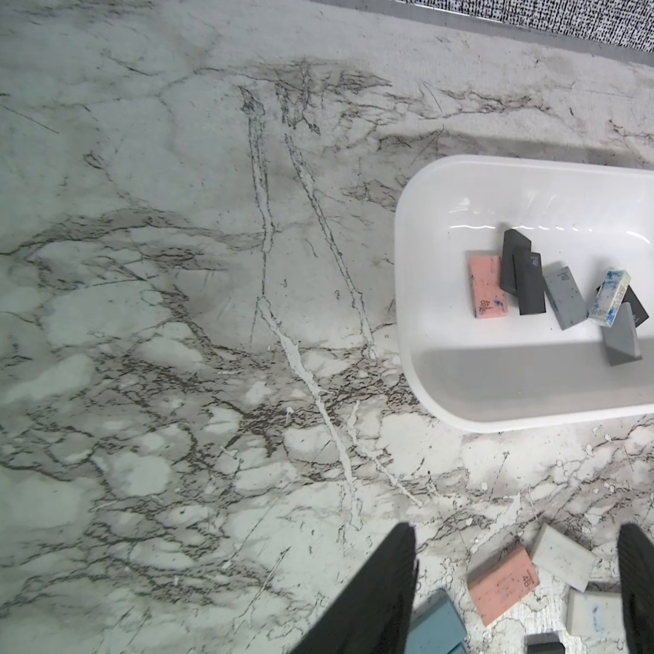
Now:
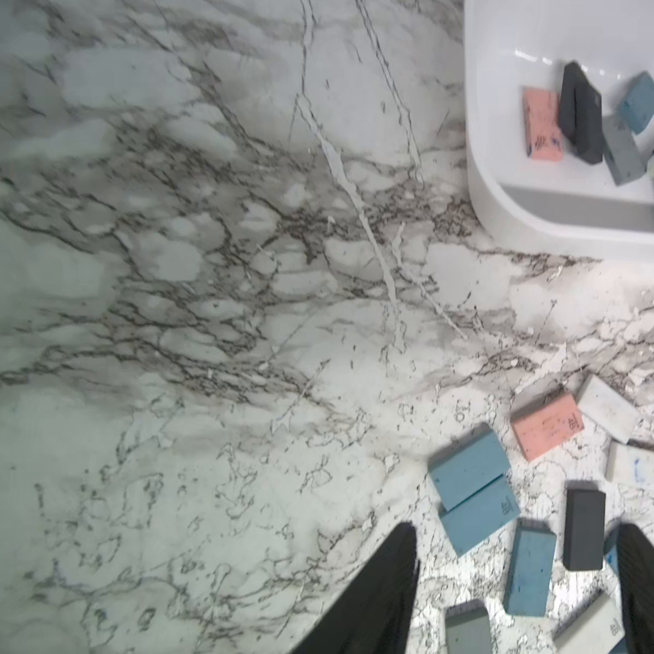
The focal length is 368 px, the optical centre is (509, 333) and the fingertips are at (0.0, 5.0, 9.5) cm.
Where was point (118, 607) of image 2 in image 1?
out of view
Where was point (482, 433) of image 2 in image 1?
[439, 601]
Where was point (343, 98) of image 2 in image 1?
[299, 293]
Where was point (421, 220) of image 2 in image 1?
[374, 395]
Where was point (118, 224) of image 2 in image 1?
[95, 449]
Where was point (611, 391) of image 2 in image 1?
[566, 539]
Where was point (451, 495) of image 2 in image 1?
out of view
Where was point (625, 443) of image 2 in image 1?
[583, 590]
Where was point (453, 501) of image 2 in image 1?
out of view
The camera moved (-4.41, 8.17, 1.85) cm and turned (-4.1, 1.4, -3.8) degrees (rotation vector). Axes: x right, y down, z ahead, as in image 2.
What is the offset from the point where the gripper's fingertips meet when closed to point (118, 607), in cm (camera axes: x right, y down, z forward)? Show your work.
Match in image 1: out of view, so can't triangulate
Depth ~ 16.9 cm
Right of the camera ~ -18.1 cm
Down from the camera ~ 11.8 cm
From the fingertips = (right, down, depth) - fingertips = (-18.1, 11.8, 16.9) - (0.0, 5.0, 9.5) = (-18.1, 6.8, 7.4) cm
If I closed now, would that point be between the fingertips? no
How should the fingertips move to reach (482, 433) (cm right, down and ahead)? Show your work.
Match in image 1: (439, 601)
Lens distortion: small, but non-square pixels can throw off triangulation
Depth ~ 22.5 cm
Right of the camera ~ -1.7 cm
Down from the camera ~ 5.7 cm
From the fingertips = (right, down, depth) - fingertips = (-1.7, 5.7, 22.5) - (0.0, 5.0, 9.5) = (-1.7, 0.7, 13.0) cm
If I closed now, would that point be between the fingertips? no
